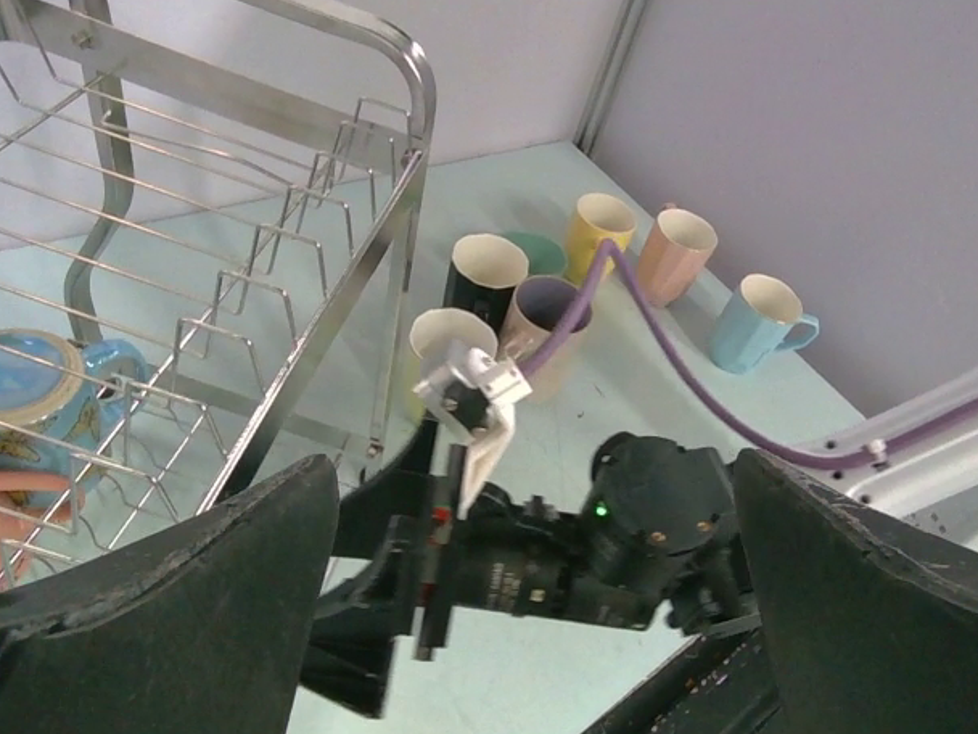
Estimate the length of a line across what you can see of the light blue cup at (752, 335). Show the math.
Real span ≈ 12.6 cm
Opposite edges: (721, 367), (795, 293)
Apparent span = √((795 − 721)² + (367 − 293)²) = 105 px
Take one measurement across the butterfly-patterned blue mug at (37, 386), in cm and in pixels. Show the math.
Real span ≈ 9.4 cm
Opposite edges: (28, 469), (44, 332)
Apparent span = √((44 − 28)² + (469 − 332)²) = 138 px
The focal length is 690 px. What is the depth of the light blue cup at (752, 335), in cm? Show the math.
Depth = focal length × real span ÷ apparent span = 690 × 12.6 ÷ 105 = 82.8 cm
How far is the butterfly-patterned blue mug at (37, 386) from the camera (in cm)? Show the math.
Depth = focal length × real span ÷ apparent span = 690 × 9.4 ÷ 138 = 47.0 cm
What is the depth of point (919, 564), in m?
0.084
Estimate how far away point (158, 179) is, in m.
0.760
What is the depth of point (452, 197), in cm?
96.9
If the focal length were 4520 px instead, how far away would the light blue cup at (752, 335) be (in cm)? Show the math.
Depth = focal length × real span ÷ apparent span = 4520 × 12.6 ÷ 105 = 542.4 cm
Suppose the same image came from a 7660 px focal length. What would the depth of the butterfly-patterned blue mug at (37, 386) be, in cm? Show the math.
Depth = focal length × real span ÷ apparent span = 7660 × 9.4 ÷ 138 = 521.8 cm
